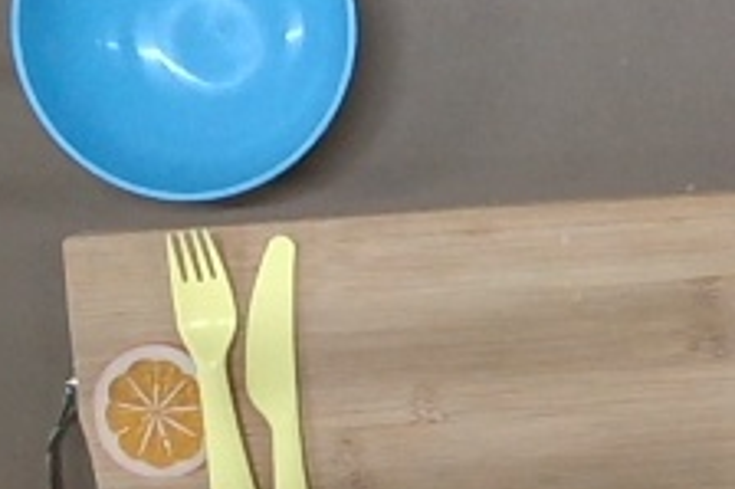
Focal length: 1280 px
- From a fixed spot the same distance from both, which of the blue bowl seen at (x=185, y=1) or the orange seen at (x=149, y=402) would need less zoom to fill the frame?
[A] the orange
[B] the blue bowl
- B
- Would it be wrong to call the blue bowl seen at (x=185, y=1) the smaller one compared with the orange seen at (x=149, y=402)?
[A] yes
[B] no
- A
